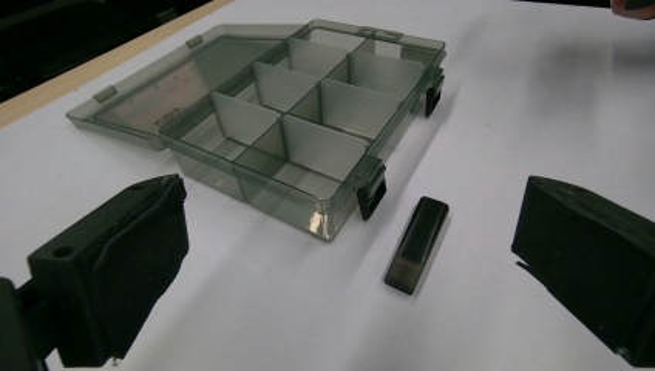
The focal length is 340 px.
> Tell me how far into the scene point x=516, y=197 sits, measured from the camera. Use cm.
21.7 cm
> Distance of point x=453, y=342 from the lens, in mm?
158 mm
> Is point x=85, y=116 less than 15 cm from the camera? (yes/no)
no
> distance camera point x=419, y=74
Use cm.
25.4 cm
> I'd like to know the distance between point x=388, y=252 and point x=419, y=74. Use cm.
14.1 cm
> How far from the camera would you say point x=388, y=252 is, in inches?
7.6 in
